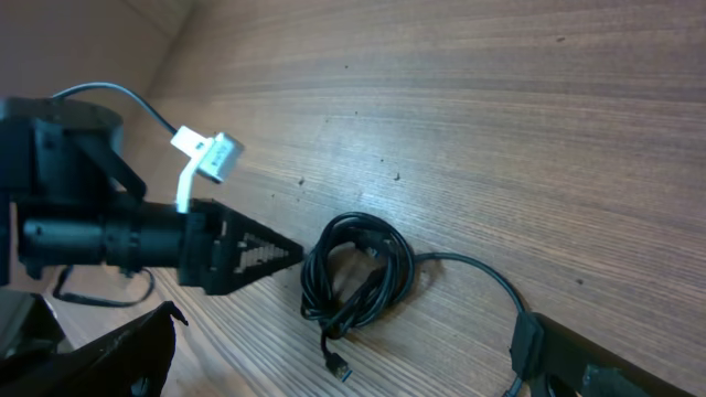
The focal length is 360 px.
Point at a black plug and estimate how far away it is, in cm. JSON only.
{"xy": [337, 364], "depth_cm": 35.4}
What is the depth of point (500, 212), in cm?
32.0
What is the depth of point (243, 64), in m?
0.664
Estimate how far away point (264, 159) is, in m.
0.529
